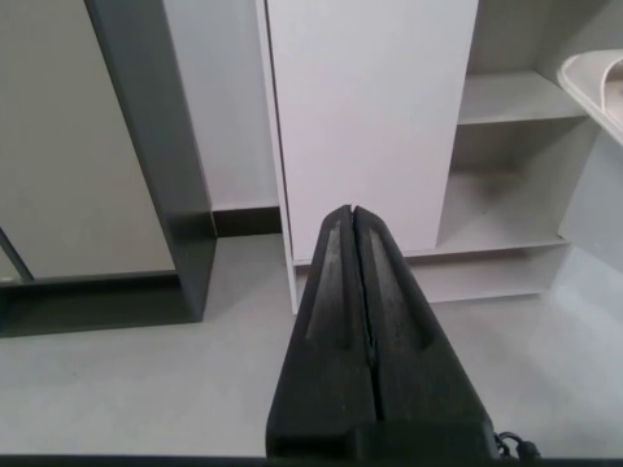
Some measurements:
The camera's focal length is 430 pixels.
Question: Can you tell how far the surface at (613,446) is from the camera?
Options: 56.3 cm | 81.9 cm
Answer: 56.3 cm

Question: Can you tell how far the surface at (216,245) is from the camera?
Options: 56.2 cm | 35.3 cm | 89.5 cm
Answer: 89.5 cm

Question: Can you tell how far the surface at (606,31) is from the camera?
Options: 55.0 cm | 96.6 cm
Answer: 55.0 cm

